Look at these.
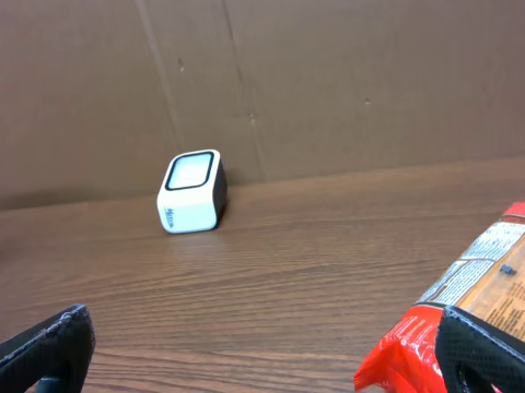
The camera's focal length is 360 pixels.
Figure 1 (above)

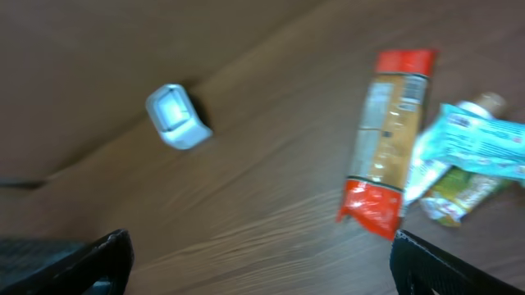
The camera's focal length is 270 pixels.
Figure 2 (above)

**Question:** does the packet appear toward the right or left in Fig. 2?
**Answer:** right

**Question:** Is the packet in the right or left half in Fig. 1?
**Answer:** right

